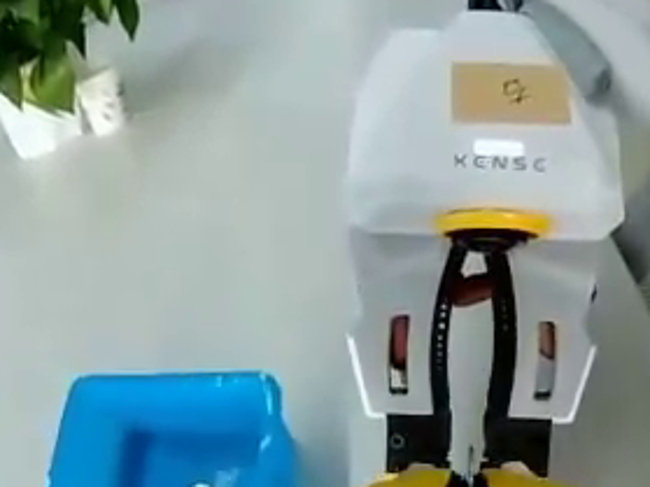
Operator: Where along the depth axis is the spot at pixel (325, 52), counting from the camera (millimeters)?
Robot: 667 millimeters.
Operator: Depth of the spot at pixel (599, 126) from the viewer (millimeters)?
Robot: 99 millimeters.
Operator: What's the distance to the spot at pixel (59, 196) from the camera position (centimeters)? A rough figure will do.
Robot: 49 centimeters.
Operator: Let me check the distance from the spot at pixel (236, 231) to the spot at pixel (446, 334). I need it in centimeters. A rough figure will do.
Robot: 26 centimeters.
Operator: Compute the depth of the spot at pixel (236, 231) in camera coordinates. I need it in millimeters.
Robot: 388 millimeters.
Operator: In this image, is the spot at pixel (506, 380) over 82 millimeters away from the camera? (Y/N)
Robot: Y.
